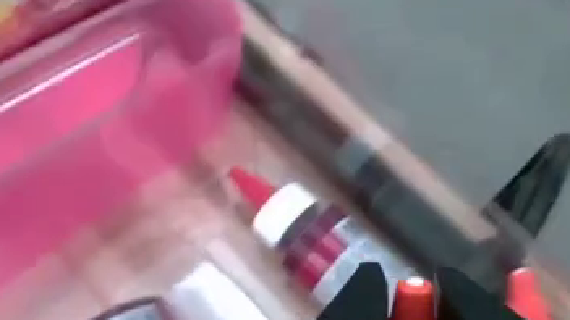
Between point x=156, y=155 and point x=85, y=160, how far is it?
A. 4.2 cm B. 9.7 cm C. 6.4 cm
A.
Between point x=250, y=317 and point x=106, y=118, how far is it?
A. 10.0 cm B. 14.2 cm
A.
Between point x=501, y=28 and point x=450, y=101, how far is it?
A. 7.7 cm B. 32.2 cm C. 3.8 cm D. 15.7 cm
B.
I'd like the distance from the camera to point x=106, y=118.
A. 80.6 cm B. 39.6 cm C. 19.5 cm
C.
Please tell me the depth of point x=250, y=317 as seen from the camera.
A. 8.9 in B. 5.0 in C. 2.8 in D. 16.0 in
A.
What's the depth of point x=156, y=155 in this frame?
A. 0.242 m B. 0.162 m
A.
